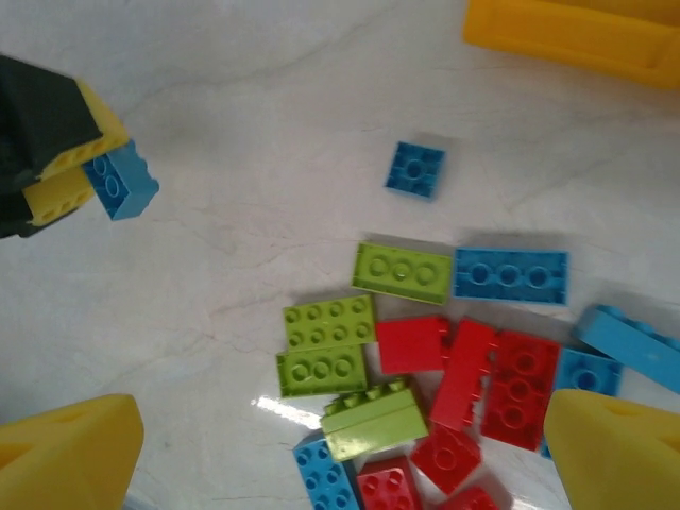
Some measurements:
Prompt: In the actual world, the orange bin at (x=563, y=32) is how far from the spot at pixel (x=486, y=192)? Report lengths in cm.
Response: Roughly 10 centimeters.

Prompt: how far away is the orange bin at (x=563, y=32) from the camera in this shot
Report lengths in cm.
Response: Approximately 23 centimeters.

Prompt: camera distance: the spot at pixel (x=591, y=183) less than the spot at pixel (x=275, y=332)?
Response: Yes

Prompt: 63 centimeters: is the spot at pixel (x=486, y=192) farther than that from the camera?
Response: No

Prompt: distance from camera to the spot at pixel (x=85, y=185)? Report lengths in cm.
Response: I'd say 26 centimeters.

